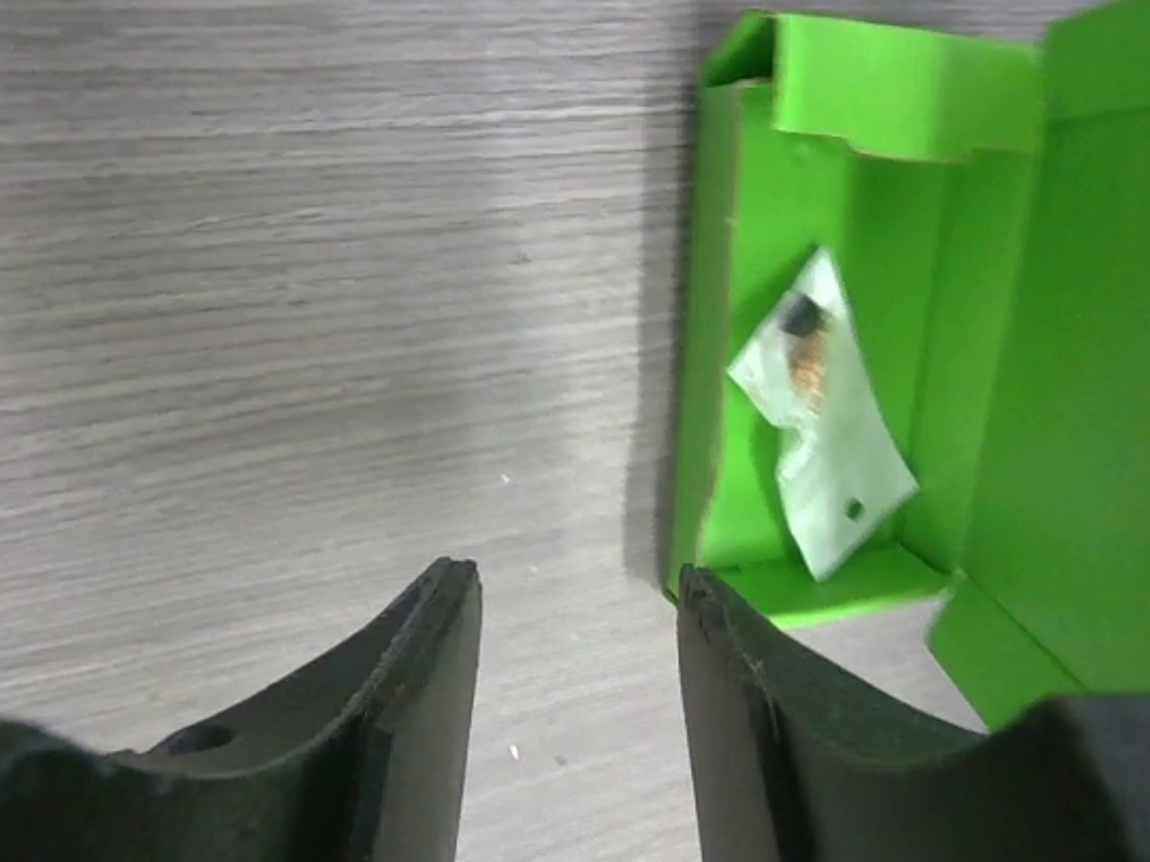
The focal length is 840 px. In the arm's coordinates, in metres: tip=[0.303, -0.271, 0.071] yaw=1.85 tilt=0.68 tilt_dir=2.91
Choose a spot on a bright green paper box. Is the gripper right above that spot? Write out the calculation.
Bright green paper box: at (1046, 220)
Where the gripper would land: (490, 493)
Gap right in the image ≈ 0.123 m
Gap up in the image ≈ 0.063 m
Image right, in the arm's axes = (cos(yaw), sin(yaw)) = (cos(1.85), sin(1.85)) = (-0.276, 0.961)
Image up, in the arm's axes = (-sin(yaw), cos(yaw)) = (-0.961, -0.276)
Move = gap right × image right + gap up × image up = 0.123 × (-0.276, 0.961) + 0.063 × (-0.961, -0.276) = (-0.094, 0.101) m
Target = tip + move = (0.303, -0.271) + (-0.094, 0.101) = (0.209, -0.170) m
Distance to move = √((-0.094)² + 0.101²) = 0.138 m
Lined up (within 0.02 m)? 0.138 ≥ 0.02, so no
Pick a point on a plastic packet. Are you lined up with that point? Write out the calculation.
Plastic packet: at (799, 370)
Where the gripper would land: (490, 493)
Gap right in the image ≈ 0.075 m
Gap up in the image ≈ 0.027 m
Image right, in the arm's axes = (cos(yaw), sin(yaw)) = (cos(1.85), sin(1.85)) = (-0.276, 0.961)
Image up, in the arm's axes = (-sin(yaw), cos(yaw)) = (-0.961, -0.276)
Move = gap right × image right + gap up × image up = 0.075 × (-0.276, 0.961) + 0.027 × (-0.961, -0.276) = (-0.047, 0.065) m
Target = tip + move = (0.303, -0.271) + (-0.047, 0.065) = (0.256, -0.206) m
Distance to move = √((-0.047)² + 0.065²) = 0.080 m
Lined up (within 0.02 m)? 0.080 ≥ 0.02, so no
